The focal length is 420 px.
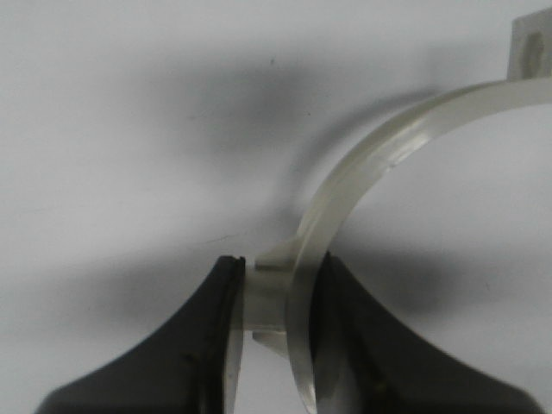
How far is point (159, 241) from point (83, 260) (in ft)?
0.087

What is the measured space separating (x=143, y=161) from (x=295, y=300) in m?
0.072

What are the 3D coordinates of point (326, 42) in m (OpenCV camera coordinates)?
(0.017, -0.051, 0.148)

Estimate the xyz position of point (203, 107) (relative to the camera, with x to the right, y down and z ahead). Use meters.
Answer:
(-0.025, -0.028, 0.146)

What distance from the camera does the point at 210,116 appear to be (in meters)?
0.147

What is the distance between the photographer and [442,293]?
6.55 inches

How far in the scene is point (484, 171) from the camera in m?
0.162

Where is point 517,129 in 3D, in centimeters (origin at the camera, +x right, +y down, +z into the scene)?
(9.1, -2.2, 16.1)

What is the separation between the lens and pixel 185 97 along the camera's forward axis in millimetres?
145

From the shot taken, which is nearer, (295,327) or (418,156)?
(295,327)

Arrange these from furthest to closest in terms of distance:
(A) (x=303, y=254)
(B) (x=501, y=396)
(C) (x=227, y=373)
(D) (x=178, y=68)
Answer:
(D) (x=178, y=68)
(A) (x=303, y=254)
(C) (x=227, y=373)
(B) (x=501, y=396)

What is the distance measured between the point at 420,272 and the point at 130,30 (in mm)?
136

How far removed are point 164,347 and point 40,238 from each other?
0.309 ft

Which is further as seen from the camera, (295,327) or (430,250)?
(430,250)

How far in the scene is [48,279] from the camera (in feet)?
0.483

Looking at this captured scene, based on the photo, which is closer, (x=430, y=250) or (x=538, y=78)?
(x=538, y=78)

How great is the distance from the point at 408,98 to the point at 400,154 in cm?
5.4

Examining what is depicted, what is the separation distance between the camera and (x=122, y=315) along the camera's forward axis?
0.152 m

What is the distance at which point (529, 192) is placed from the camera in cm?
16.5

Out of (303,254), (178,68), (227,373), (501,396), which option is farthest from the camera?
(178,68)

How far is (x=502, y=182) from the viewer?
0.163 meters

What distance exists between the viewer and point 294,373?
12.0 cm

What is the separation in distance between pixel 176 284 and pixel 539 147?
0.146m
